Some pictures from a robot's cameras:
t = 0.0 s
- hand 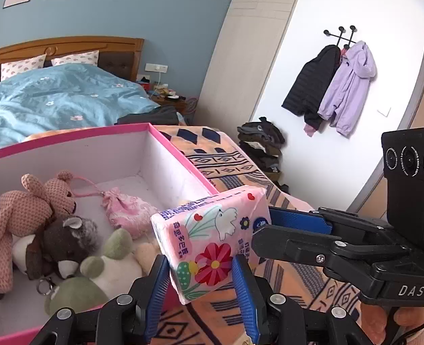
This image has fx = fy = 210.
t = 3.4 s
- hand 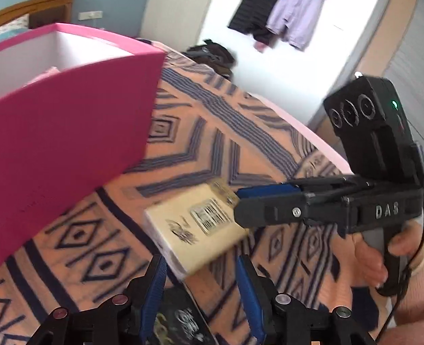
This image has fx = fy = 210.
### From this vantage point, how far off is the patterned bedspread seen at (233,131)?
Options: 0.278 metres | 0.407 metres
0.278 metres

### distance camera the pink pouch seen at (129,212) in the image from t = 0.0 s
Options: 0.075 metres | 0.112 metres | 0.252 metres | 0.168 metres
0.252 metres

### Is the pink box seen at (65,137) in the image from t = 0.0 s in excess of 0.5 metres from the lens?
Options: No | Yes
No

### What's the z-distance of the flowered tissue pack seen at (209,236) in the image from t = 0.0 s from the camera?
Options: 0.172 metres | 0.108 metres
0.108 metres

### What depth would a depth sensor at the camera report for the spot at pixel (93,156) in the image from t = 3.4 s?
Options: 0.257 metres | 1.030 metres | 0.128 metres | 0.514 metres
0.128 metres

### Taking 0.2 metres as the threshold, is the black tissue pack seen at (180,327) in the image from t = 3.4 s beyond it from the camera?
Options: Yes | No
No

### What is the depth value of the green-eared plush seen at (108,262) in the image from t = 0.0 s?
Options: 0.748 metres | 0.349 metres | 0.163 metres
0.163 metres

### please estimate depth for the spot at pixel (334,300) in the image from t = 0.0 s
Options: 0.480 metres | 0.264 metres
0.264 metres

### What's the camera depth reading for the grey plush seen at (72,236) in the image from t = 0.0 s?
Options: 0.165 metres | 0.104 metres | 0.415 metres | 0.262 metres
0.165 metres

